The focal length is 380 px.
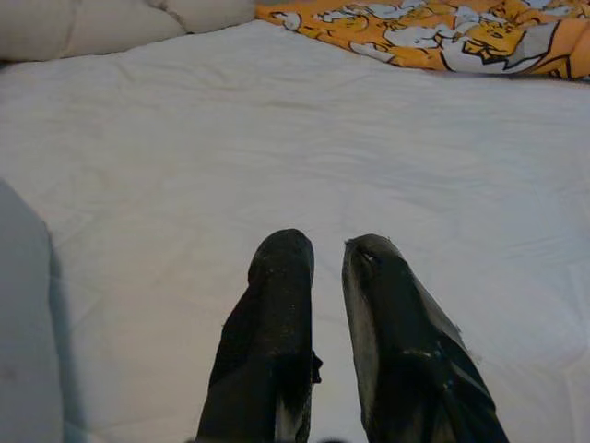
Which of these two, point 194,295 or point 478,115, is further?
point 478,115

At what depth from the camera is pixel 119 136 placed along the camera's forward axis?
577 mm

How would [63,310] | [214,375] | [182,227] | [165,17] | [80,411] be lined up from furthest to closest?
1. [165,17]
2. [182,227]
3. [63,310]
4. [80,411]
5. [214,375]

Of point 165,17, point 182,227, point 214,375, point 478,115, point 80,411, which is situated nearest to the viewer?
point 214,375

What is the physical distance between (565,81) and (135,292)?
797 mm

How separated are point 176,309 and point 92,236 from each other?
0.490 feet

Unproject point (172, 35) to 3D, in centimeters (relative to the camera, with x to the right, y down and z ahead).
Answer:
(-33.6, -50.3, 99.3)

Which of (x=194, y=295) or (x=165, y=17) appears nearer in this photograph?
(x=194, y=295)

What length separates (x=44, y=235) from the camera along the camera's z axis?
0.366 metres

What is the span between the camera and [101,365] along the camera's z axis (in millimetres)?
279

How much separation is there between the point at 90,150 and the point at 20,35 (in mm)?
545

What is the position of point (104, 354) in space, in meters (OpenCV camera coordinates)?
(-0.148, 0.100, 0.286)

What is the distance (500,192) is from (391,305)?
0.439m

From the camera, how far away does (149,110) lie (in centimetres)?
64.9

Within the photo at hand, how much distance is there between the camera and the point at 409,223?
0.402 metres

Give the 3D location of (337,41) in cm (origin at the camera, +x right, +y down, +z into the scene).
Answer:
(9.5, -44.1, 89.9)

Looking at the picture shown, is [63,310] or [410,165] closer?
[63,310]

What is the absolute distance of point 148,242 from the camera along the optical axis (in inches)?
15.15

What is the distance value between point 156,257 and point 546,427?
34.3 centimetres

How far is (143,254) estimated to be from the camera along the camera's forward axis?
0.371 m

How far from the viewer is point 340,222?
0.405 metres

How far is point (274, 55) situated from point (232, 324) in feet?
2.922

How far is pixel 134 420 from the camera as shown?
25.0 centimetres
